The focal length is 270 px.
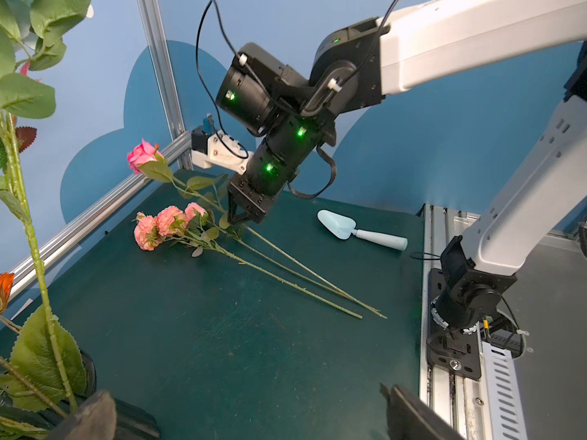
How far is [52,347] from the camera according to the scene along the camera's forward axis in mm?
203

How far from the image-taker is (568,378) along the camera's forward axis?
0.469m

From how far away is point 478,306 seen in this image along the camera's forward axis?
1.441 feet

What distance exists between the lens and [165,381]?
1.279 feet

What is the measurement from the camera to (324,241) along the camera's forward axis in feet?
2.071

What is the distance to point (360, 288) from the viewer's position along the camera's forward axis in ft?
1.799

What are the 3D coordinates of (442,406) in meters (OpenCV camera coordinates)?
(0.208, 0.250, 0.416)

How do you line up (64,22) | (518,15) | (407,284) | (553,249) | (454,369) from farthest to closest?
(553,249)
(407,284)
(454,369)
(518,15)
(64,22)

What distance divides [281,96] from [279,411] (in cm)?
39.0

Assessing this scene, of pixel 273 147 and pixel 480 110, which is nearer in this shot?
pixel 273 147

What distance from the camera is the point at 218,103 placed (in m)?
0.305

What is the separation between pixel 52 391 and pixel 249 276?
0.359 meters

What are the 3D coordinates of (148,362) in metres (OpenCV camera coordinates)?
(-0.239, 0.220, 0.404)

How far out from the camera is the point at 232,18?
60.1cm

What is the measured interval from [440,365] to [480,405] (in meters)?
0.062

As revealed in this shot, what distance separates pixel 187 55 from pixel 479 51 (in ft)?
2.030

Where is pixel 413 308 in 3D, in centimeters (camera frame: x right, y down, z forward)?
(21.0, 15.3, 52.9)

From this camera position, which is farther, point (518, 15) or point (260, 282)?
point (260, 282)

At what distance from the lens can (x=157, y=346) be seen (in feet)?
1.392

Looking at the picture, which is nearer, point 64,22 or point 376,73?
point 64,22

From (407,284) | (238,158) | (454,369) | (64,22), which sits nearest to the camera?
(64,22)

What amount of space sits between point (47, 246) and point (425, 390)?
0.696m

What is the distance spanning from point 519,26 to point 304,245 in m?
0.438
